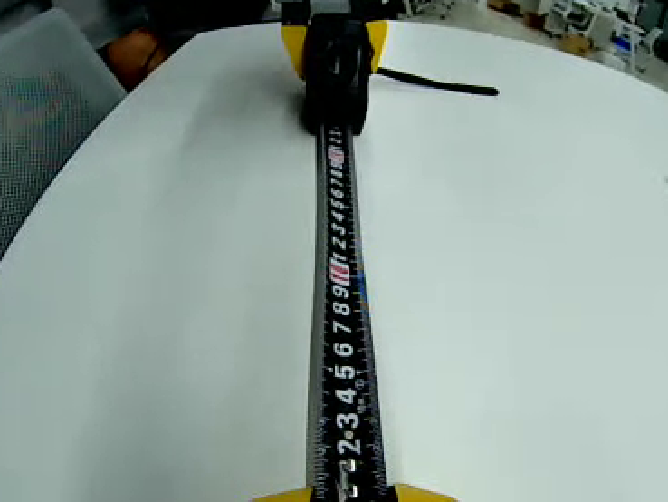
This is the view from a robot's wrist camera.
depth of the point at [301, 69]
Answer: 28.6 cm.
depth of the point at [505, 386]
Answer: 14.5 cm.
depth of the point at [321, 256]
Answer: 18.7 cm.
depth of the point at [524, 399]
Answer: 14.1 cm.
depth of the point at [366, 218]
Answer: 21.5 cm.
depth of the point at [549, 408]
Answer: 13.7 cm.
